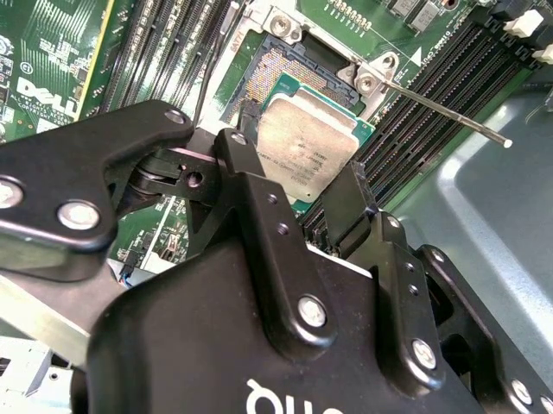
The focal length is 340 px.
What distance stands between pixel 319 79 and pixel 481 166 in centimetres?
9.6

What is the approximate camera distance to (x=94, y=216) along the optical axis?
64mm

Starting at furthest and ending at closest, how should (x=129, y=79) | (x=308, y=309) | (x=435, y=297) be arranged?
(x=129, y=79)
(x=435, y=297)
(x=308, y=309)

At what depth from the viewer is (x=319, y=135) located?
0.478 ft

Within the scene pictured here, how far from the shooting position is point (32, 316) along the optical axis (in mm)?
61

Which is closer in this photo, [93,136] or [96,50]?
[93,136]

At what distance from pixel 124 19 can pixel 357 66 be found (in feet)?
0.33

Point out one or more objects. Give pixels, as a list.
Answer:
- open socket (281,70)

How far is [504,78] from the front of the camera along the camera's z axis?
0.525ft

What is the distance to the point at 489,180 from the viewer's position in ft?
0.55

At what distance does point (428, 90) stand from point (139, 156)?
0.456 feet

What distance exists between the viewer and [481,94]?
0.17 meters

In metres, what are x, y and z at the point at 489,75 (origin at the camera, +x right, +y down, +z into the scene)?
(0.101, -0.061, 0.159)

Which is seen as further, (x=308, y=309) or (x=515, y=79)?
(x=515, y=79)

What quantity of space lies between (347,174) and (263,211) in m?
0.08

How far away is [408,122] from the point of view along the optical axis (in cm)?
17.3

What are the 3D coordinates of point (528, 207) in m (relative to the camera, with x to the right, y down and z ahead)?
(0.109, 0.001, 0.145)

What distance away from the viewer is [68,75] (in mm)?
156
